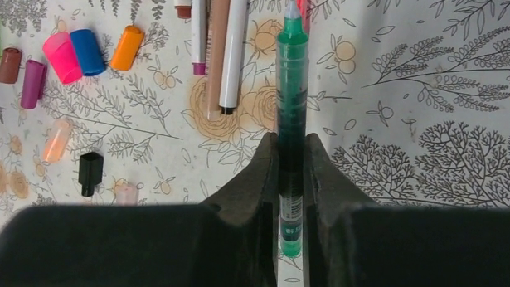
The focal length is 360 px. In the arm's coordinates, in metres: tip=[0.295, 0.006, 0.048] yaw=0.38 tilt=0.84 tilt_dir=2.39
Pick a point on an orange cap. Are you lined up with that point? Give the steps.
Orange cap: at (133, 36)
Going straight down, the gripper lands at: (329, 120)
Error right in the picture ≈ -0.134 m
Error up in the picture ≈ 0.046 m
Picture right, in the arm's axes = (cos(yaw), sin(yaw)) = (cos(0.38), sin(0.38)) = (0.929, 0.371)
Picture up, in the arm's axes = (-sin(yaw), cos(yaw)) = (-0.371, 0.929)
Move = error right × picture right + error up × picture up = -0.134 × (0.929, 0.371) + 0.046 × (-0.371, 0.929) = (-0.142, -0.007) m
Goal = tip + move = (0.295, 0.006) + (-0.142, -0.007) = (0.153, -0.001) m
Length of the move = √((-0.142)² + (-0.007)²) = 0.142 m
Lined up (within 0.02 m)? 0.142 ≥ 0.02, so no
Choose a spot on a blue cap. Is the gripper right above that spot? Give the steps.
Blue cap: at (89, 55)
Going straight down, the gripper lands at: (329, 120)
Error right in the picture ≈ -0.175 m
Error up in the picture ≈ 0.034 m
Picture right, in the arm's axes = (cos(yaw), sin(yaw)) = (cos(0.38), sin(0.38)) = (0.929, 0.371)
Picture up, in the arm's axes = (-sin(yaw), cos(yaw)) = (-0.371, 0.929)
Move = error right × picture right + error up × picture up = -0.175 × (0.929, 0.371) + 0.034 × (-0.371, 0.929) = (-0.175, -0.033) m
Goal = tip + move = (0.295, 0.006) + (-0.175, -0.033) = (0.120, -0.027) m
Length of the move = √((-0.175)² + (-0.033)²) = 0.178 m
Lined up (within 0.02 m)? 0.178 ≥ 0.02, so no
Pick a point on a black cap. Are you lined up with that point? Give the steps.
Black cap: at (91, 159)
Going straight down, the gripper lands at: (329, 120)
Error right in the picture ≈ -0.187 m
Error up in the picture ≈ -0.045 m
Picture right, in the arm's axes = (cos(yaw), sin(yaw)) = (cos(0.38), sin(0.38)) = (0.929, 0.371)
Picture up, in the arm's axes = (-sin(yaw), cos(yaw)) = (-0.371, 0.929)
Move = error right × picture right + error up × picture up = -0.187 × (0.929, 0.371) + (-0.045) × (-0.371, 0.929) = (-0.157, -0.111) m
Goal = tip + move = (0.295, 0.006) + (-0.157, -0.111) = (0.138, -0.105) m
Length of the move = √((-0.157)² + (-0.111)²) = 0.192 m
Lined up (within 0.02 m)? 0.192 ≥ 0.02, so no
